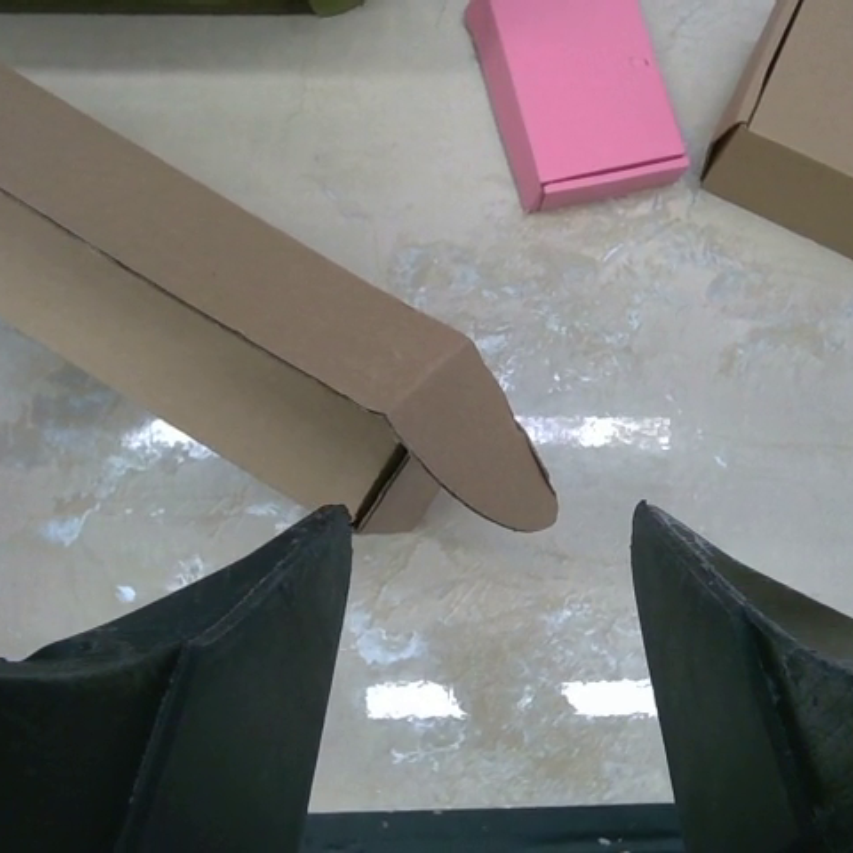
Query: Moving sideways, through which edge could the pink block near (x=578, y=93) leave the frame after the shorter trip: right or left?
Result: Right.
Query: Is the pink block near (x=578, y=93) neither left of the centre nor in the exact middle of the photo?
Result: Yes.
